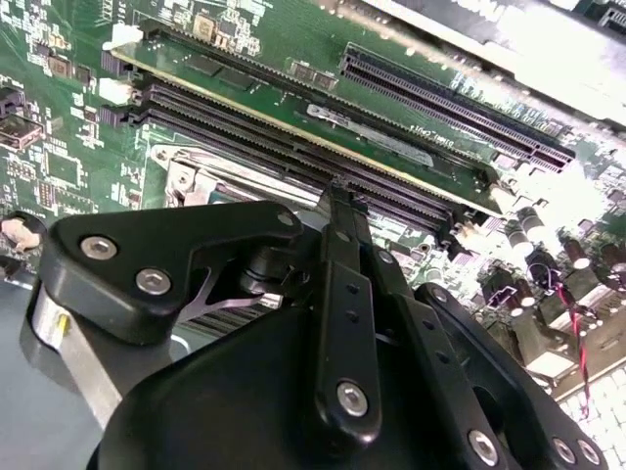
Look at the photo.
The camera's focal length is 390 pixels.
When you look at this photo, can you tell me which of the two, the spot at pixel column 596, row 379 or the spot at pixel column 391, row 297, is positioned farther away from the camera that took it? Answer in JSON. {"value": "spot at pixel column 596, row 379"}
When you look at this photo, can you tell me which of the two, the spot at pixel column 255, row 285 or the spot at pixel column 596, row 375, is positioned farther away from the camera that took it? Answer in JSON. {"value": "spot at pixel column 596, row 375"}
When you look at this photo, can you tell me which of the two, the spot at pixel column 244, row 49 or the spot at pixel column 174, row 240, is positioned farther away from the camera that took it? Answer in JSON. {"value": "spot at pixel column 244, row 49"}
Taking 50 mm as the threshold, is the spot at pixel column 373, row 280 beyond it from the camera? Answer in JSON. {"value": true}
